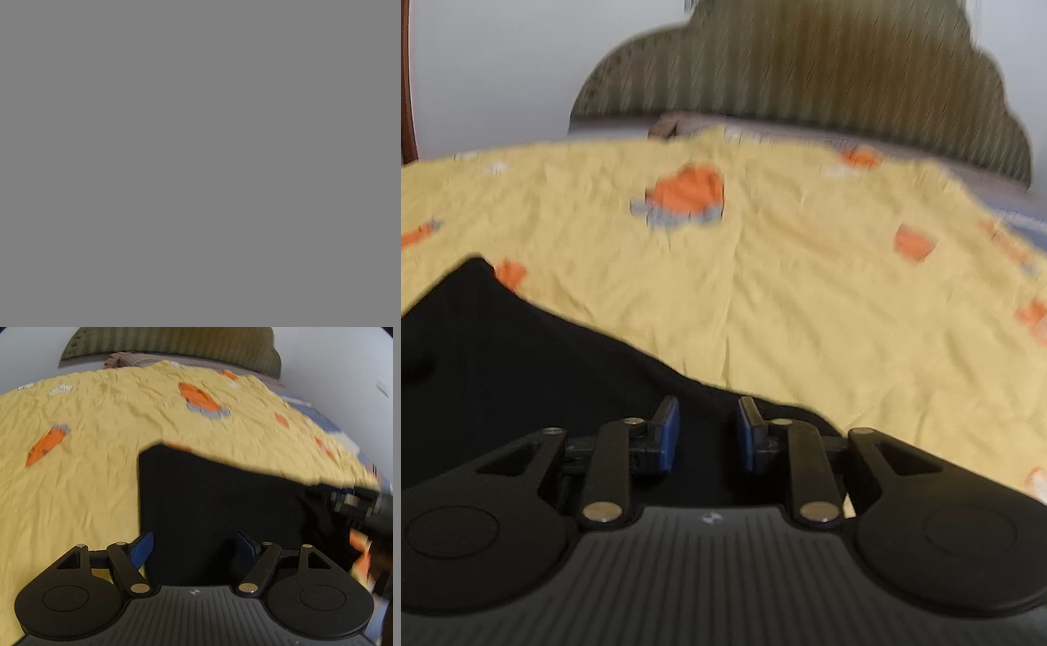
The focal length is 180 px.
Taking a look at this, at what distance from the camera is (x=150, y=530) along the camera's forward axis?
0.537 ft

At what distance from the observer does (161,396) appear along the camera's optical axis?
1.204ft

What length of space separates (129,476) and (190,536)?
0.102 meters

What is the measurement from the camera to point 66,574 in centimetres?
6.0

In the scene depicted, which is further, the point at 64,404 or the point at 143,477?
the point at 64,404

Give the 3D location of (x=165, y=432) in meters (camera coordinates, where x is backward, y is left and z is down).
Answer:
(-0.276, 0.048, -0.095)

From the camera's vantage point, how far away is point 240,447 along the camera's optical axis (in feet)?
1.003

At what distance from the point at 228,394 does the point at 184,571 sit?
0.507 m

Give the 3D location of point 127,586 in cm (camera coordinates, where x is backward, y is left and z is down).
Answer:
(-6.1, 2.6, 3.6)

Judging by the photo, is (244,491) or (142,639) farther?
(244,491)

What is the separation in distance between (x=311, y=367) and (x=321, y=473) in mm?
1875

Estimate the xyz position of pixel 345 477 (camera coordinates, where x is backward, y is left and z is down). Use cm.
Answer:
(-40.1, -43.1, -4.3)

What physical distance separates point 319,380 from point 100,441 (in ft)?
6.879

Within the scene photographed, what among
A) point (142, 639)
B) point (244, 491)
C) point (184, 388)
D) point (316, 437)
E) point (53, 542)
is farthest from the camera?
point (316, 437)

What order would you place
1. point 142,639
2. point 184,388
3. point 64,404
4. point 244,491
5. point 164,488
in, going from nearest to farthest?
point 142,639 < point 164,488 < point 244,491 < point 64,404 < point 184,388

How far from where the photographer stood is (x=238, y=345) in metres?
1.146

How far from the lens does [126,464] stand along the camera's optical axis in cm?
21.4

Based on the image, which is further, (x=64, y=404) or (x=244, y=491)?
(x=64, y=404)

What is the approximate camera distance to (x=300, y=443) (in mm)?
416

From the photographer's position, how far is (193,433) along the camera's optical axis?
0.970 ft

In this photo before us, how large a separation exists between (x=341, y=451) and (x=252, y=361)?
4.354ft

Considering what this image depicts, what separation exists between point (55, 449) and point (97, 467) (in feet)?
0.266

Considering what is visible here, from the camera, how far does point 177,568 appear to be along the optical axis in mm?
138
